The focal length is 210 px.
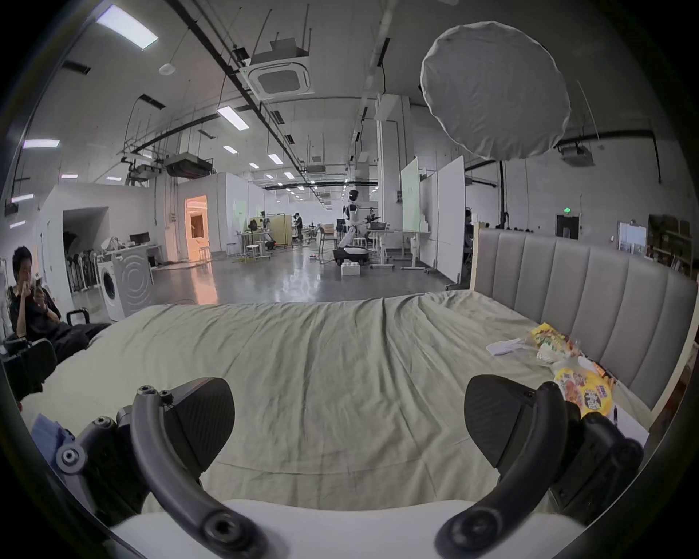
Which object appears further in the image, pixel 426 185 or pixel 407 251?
pixel 407 251

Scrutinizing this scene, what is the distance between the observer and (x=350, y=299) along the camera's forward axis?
8.067ft

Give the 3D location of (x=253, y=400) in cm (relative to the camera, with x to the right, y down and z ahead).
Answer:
(-21.1, 26.3, 37.0)

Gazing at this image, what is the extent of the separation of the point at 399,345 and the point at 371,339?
92 millimetres

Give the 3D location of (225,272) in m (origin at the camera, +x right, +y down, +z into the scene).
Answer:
(-2.946, -0.184, 4.319)

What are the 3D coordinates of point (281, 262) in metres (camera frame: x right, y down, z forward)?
(-1.733, -0.436, 5.025)

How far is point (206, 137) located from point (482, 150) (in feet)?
26.696

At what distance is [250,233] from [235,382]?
6.216 m

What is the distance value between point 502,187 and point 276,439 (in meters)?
1.704

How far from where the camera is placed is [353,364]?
1.686ft

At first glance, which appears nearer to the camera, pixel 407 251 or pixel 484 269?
pixel 484 269

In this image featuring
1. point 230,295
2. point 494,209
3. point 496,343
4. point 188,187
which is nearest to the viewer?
point 496,343

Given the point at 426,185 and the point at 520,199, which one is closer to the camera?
the point at 426,185

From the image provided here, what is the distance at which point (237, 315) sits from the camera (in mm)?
800

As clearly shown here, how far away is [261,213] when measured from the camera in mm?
6638

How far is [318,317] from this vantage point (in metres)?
0.799

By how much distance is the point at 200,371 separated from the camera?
431 mm

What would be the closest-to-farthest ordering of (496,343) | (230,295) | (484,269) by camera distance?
(496,343) → (484,269) → (230,295)

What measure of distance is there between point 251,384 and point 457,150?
9439 millimetres

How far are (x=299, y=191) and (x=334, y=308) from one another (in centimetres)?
715.6

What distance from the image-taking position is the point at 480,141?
2.689ft

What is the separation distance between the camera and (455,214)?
2.515 metres

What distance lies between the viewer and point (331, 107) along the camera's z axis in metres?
5.090
